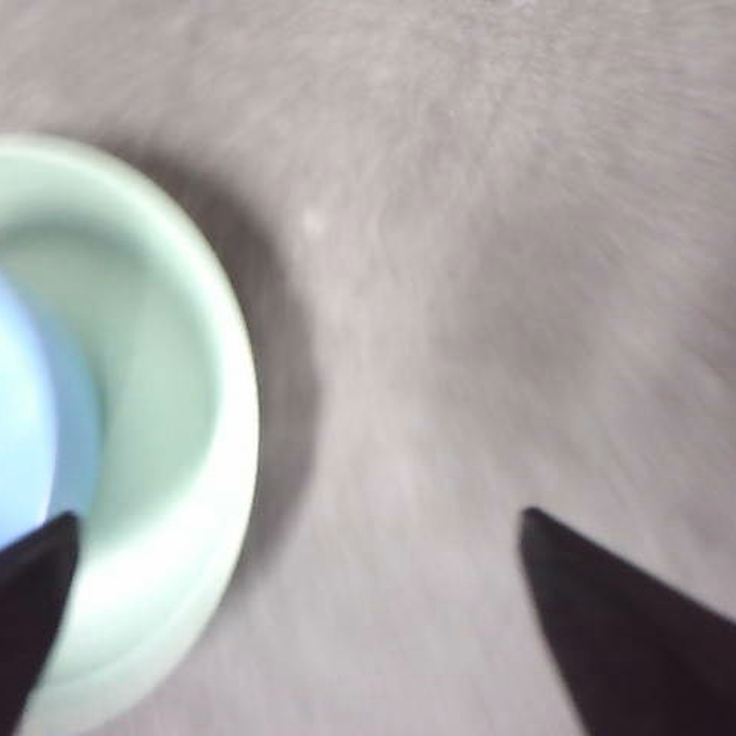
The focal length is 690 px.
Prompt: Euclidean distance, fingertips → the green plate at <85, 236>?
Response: 6.6 inches.

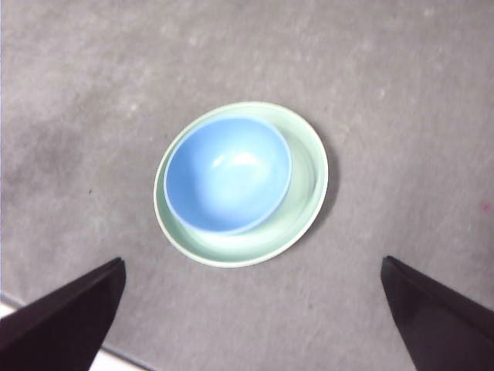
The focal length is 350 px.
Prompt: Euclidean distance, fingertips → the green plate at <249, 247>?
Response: 10.0 inches.

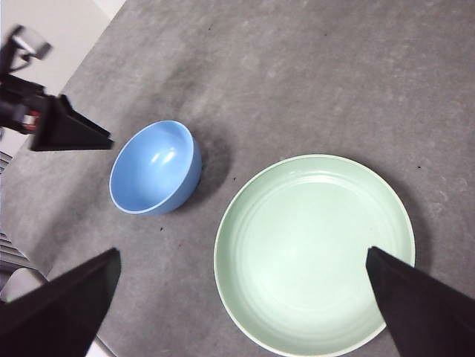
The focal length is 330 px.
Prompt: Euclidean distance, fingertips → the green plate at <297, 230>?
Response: 9.7 inches.

